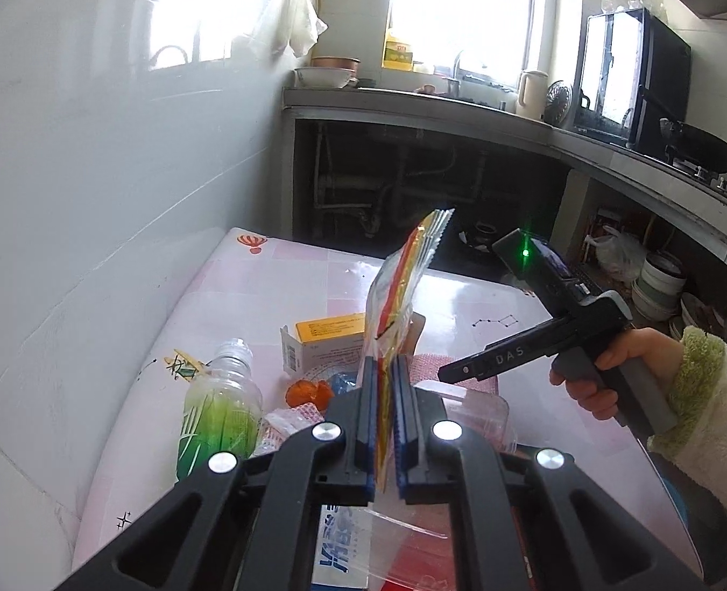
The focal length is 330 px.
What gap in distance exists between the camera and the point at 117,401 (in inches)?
11.51

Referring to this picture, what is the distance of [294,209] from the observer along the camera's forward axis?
3.947 ft

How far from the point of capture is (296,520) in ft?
0.17

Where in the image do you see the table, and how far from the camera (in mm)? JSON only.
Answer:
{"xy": [248, 291], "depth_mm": 464}

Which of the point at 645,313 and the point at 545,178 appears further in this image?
the point at 545,178

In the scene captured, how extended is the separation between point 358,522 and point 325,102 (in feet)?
3.53

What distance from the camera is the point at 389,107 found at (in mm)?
947

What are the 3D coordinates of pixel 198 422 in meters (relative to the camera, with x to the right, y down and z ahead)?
(-0.125, 0.096, 0.215)

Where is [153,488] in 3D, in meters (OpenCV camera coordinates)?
(-0.184, 0.168, 0.208)

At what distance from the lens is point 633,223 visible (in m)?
0.87

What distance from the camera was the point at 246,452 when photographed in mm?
213

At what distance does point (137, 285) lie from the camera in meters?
0.35

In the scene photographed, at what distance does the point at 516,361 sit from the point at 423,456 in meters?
0.17

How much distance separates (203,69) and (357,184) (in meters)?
1.18

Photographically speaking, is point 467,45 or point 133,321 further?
point 467,45

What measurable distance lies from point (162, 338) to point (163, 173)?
0.733ft

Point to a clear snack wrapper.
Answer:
(406, 276)

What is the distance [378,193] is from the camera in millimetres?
1516

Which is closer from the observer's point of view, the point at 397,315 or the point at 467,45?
the point at 397,315
